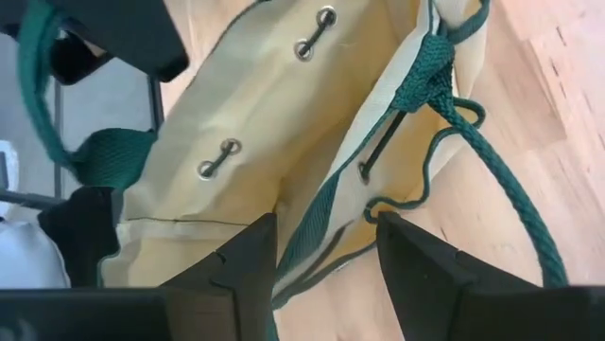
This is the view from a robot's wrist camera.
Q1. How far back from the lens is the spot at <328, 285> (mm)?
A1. 244 mm

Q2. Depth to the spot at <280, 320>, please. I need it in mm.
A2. 258 mm

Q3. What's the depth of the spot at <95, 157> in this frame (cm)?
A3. 12.0 cm

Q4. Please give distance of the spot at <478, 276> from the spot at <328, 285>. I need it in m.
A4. 0.195 m

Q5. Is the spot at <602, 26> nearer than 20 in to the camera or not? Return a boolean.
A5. True

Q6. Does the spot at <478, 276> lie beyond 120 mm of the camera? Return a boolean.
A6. False

